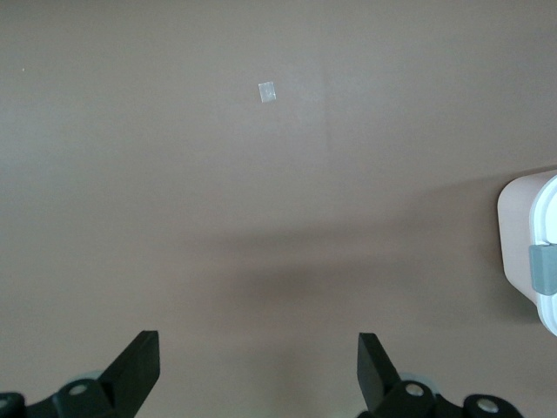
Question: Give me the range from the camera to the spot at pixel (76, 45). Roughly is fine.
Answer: 55 cm

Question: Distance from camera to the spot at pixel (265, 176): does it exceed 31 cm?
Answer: Yep

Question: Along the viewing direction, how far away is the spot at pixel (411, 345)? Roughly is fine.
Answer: 61 cm

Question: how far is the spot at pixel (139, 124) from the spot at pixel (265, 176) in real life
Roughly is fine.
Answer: 23 cm

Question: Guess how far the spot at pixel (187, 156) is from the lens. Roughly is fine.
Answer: 57 cm

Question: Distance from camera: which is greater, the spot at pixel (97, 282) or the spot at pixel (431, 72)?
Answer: The spot at pixel (97, 282)

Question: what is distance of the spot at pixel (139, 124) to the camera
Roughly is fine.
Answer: 57 cm

